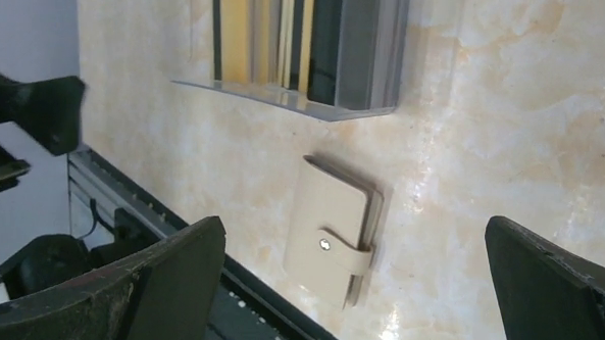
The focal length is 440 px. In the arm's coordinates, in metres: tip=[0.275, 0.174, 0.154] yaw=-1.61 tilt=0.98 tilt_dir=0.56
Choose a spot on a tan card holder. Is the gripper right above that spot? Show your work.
Tan card holder: pixel (338, 201)
Where the gripper would land: (513, 178)
Error right in the picture ≈ -0.129 m
Error up in the picture ≈ -0.029 m
Picture right, in the arm's axes = (cos(yaw), sin(yaw)) = (cos(-1.61), sin(-1.61)) = (-0.039, -0.999)
Picture up, in the arm's axes = (-sin(yaw), cos(yaw)) = (0.999, -0.039)
Move = error right * picture right + error up * picture up = -0.129 * (-0.039, -0.999) + (-0.029) * (0.999, -0.039) = (-0.024, 0.130) m
New position = tip + move = (0.275, 0.174) + (-0.024, 0.130) = (0.251, 0.304) m
Length of the move = sqrt((-0.024)^2 + 0.130^2) = 0.132 m
Lined up (within 0.02 m)? 0.132 >= 0.02, so no
